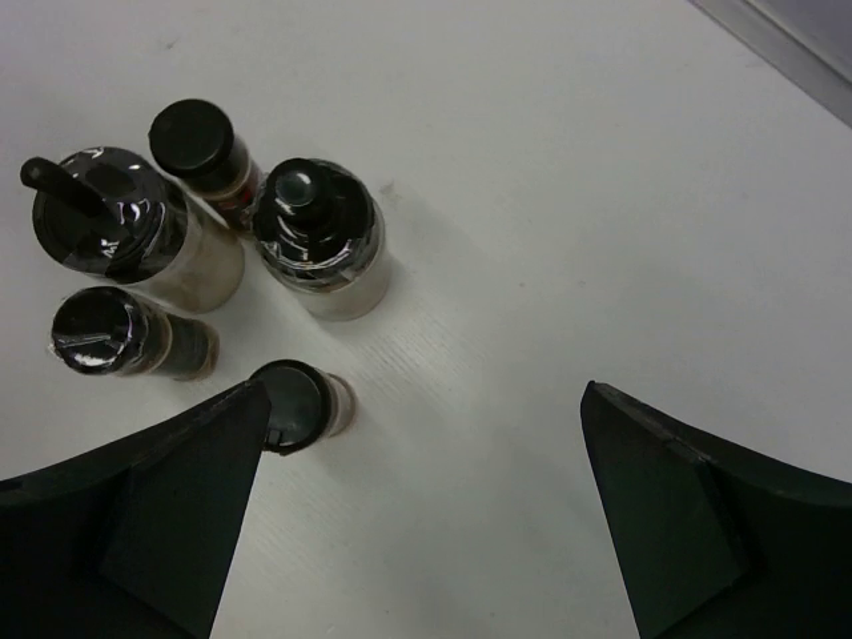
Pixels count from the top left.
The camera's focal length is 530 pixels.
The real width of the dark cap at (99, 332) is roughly 0.041 m.
